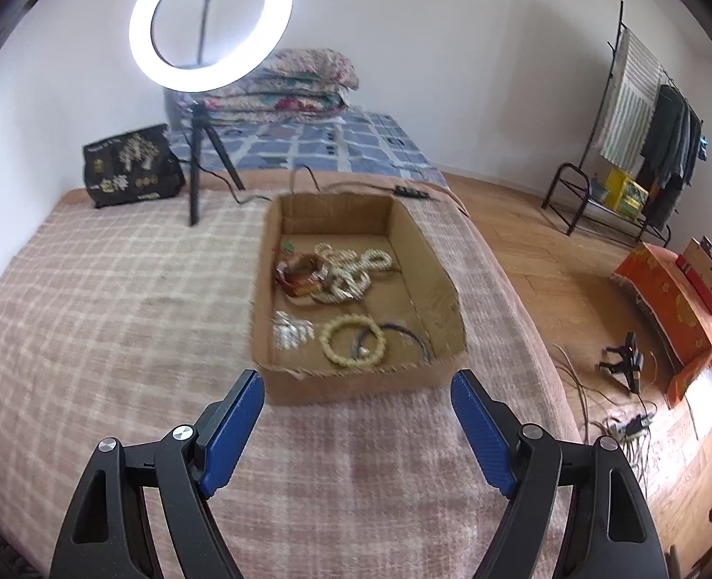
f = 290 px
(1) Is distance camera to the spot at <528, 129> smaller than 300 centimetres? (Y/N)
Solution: Y
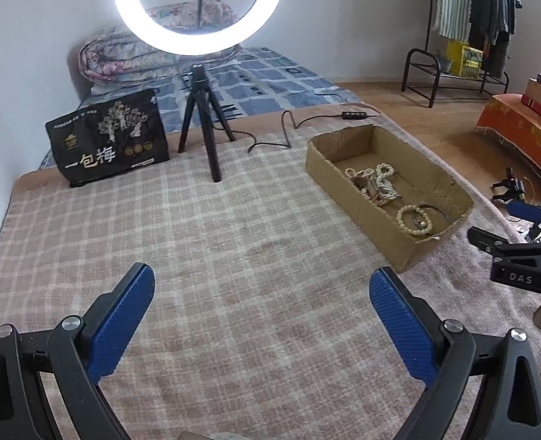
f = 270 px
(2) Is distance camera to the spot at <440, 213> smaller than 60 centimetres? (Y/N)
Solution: Y
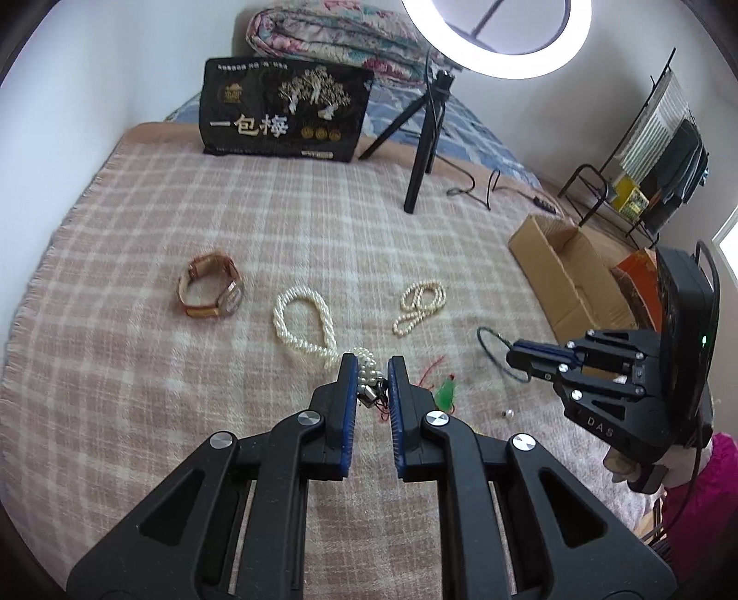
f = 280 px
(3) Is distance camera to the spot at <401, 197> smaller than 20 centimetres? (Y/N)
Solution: N
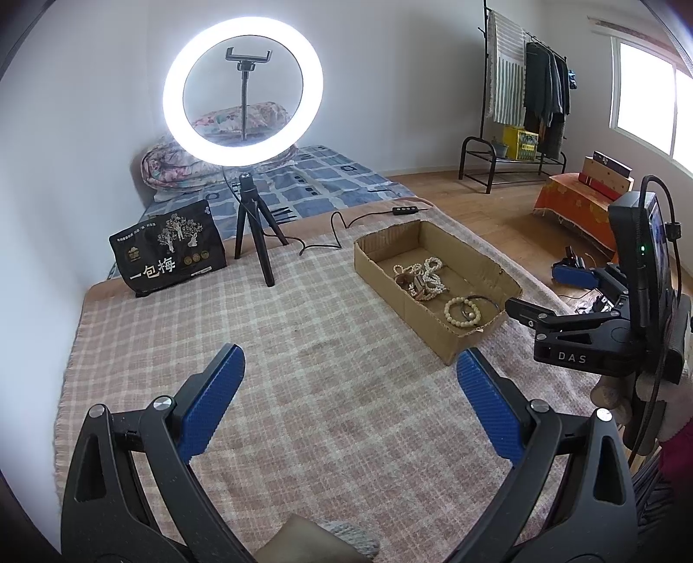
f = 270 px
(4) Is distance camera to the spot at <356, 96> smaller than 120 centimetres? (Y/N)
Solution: N
